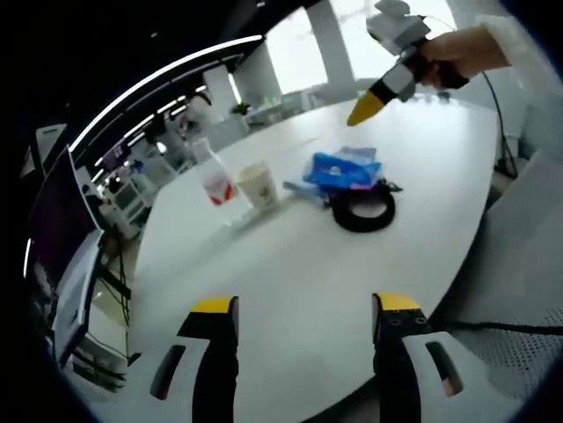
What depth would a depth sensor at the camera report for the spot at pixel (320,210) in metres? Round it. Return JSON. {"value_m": 0.32}
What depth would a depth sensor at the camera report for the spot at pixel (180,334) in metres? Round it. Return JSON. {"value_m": 0.06}
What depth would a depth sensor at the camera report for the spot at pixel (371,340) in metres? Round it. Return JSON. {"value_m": 0.15}
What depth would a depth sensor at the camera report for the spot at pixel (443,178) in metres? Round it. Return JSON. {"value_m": 0.29}
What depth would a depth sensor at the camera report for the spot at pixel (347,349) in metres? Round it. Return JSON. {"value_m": 0.15}
